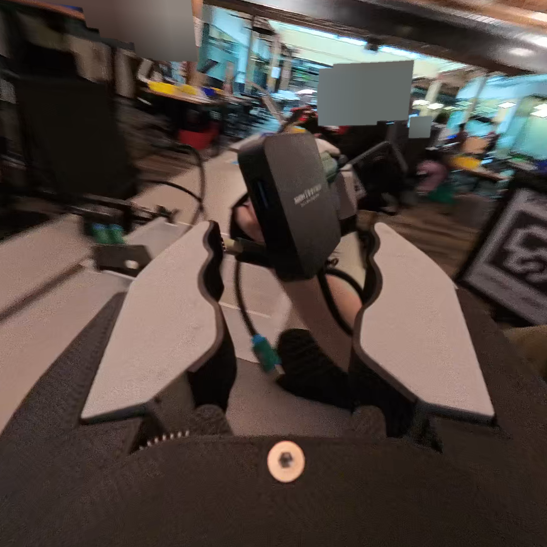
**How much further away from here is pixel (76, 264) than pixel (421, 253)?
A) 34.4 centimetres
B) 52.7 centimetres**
B

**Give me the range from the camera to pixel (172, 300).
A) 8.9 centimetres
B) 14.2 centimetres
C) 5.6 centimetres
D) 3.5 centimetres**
A

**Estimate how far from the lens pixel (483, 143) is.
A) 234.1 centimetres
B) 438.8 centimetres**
B

